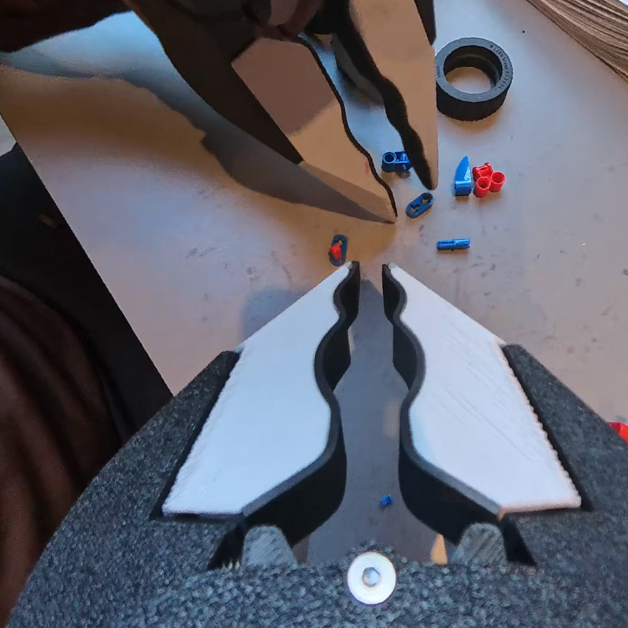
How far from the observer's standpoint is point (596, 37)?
20.6cm

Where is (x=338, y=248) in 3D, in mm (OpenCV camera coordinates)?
(15, -31, 201)

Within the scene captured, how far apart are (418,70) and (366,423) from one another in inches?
5.91

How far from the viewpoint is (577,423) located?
71mm

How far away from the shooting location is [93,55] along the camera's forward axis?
0.26 m

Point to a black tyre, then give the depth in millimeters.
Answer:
(472, 80), 222 millimeters

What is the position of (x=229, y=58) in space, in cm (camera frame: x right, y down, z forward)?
(-2.5, -8.1, 13.8)

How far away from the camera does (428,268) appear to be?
202 millimetres

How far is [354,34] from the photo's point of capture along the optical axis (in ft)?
0.48

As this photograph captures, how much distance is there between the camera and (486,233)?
201 millimetres

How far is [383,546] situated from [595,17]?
11.26 inches

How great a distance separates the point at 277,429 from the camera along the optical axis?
0.08 metres

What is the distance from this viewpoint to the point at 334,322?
0.344 ft
